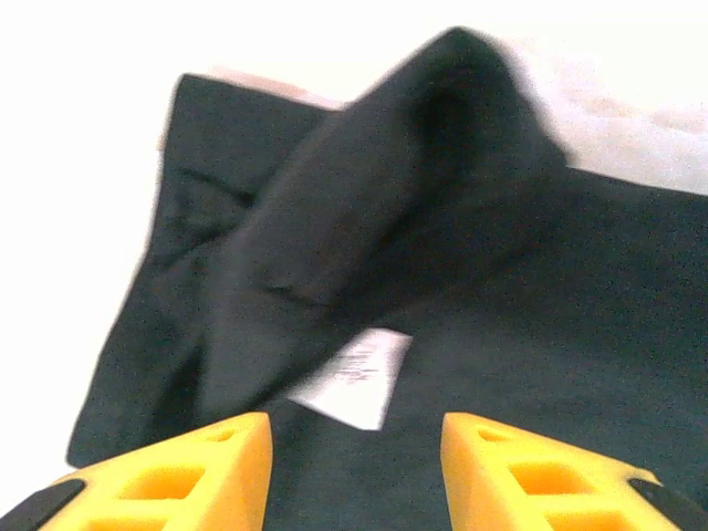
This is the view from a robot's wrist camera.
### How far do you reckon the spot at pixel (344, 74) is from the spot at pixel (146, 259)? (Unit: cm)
12.2 cm

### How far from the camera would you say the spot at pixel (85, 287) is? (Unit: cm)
It's 21.9 cm away.

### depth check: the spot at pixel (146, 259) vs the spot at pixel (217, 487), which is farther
The spot at pixel (146, 259), it's more distant.

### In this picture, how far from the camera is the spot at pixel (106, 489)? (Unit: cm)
6.2 cm.

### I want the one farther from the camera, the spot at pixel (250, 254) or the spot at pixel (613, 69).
The spot at pixel (613, 69) is deeper.

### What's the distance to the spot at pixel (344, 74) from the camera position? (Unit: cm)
Estimated at 19.0 cm.

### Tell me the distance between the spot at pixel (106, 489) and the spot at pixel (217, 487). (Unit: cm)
Roughly 1.6 cm.

